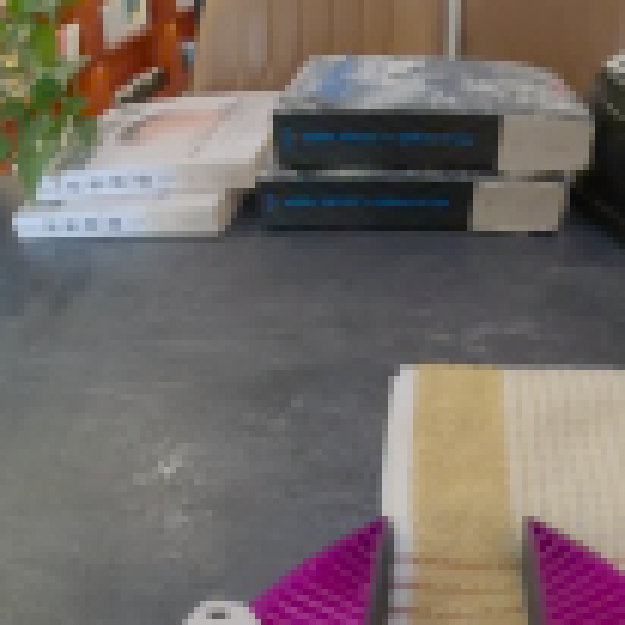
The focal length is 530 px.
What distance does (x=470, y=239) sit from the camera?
0.34 m

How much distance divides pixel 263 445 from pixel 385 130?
198 mm

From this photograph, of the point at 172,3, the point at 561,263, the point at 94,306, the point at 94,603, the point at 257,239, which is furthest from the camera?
the point at 172,3

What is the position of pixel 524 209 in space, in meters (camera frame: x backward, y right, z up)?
(-0.325, 0.137, 0.069)

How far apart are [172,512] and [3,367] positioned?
17.6 cm

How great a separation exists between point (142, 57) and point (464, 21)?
2.81 meters

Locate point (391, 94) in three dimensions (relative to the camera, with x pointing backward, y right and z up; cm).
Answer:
(-32.4, 4.6, 14.3)

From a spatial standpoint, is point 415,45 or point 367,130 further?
point 415,45

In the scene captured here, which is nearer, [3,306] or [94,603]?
[94,603]

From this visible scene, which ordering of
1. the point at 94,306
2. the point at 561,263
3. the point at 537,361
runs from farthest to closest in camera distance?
the point at 94,306
the point at 561,263
the point at 537,361

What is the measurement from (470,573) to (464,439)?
6.2 cm

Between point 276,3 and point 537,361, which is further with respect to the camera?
point 276,3

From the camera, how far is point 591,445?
19.9cm

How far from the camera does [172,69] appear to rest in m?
3.11

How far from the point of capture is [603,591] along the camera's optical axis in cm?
9.8

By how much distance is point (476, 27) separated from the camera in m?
0.73

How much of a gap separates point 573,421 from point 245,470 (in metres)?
0.15

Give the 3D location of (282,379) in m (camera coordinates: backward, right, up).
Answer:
(-0.269, -0.016, -0.033)

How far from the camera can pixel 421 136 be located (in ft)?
1.02

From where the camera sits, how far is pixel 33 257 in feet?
1.30

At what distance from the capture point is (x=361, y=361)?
0.888 feet

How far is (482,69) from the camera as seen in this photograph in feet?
1.18

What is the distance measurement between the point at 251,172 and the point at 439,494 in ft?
0.81
